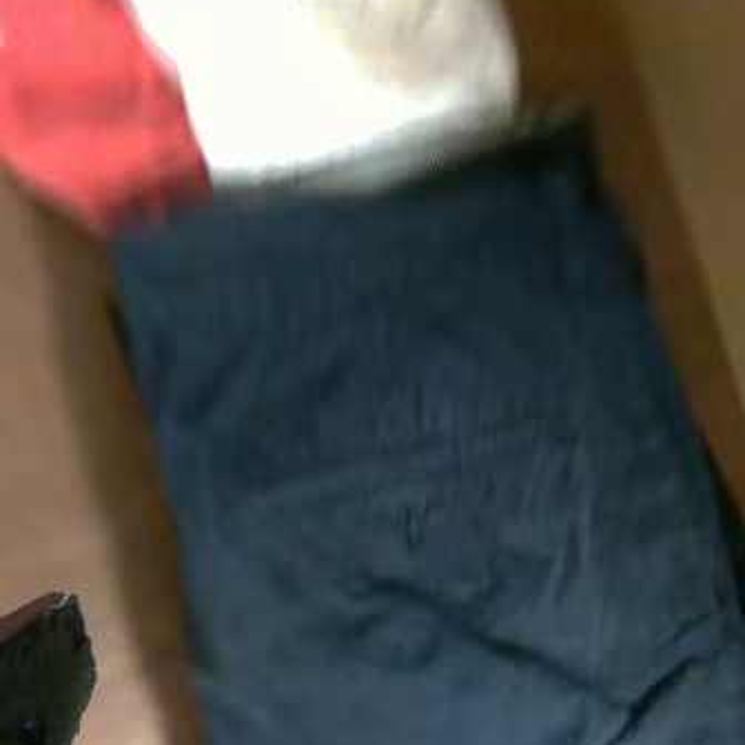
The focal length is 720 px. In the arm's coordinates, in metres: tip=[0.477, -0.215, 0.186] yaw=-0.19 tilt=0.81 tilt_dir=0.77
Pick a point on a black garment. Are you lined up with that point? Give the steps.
Black garment: pixel (462, 595)
Going straight down, the gripper lands at: (145, 562)
Gap right in the picture ≈ 0.115 m
Gap up in the picture ≈ -0.012 m
Picture right, in the arm's axes = (cos(yaw), sin(yaw)) = (cos(-0.19), sin(-0.19)) = (0.982, -0.189)
Picture up, in the arm's axes = (-sin(yaw), cos(yaw)) = (0.189, 0.982)
Move = gap right × picture right + gap up × picture up = 0.115 × (0.982, -0.189) + (-0.012) × (0.189, 0.982) = (0.111, -0.034) m
New position = tip + move = (0.477, -0.215) + (0.111, -0.034) = (0.588, -0.249) m
Distance to move = √(0.111² + (-0.034)²) = 0.116 m
Lined up (within 0.02 m)? 0.116 ≥ 0.02, so no
